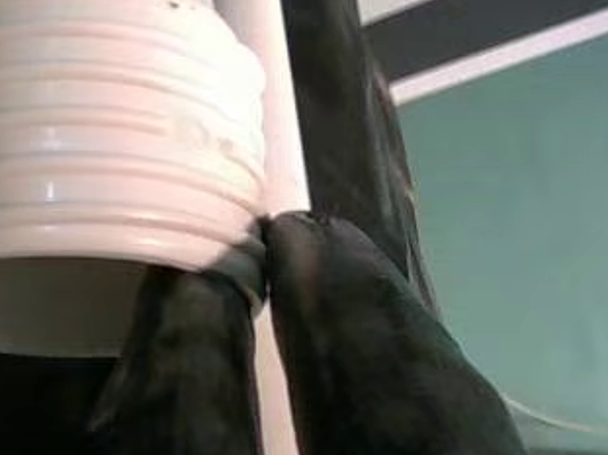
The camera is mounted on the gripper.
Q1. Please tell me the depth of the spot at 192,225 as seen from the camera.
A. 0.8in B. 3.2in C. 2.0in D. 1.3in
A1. B. 3.2in

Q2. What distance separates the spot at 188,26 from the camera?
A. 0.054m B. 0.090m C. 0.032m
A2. B. 0.090m

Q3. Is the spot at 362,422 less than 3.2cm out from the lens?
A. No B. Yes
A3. A. No

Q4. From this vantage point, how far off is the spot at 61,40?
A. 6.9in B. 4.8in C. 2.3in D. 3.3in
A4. D. 3.3in

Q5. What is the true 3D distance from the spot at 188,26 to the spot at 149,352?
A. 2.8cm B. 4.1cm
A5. B. 4.1cm

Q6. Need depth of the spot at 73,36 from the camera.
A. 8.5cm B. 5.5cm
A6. A. 8.5cm

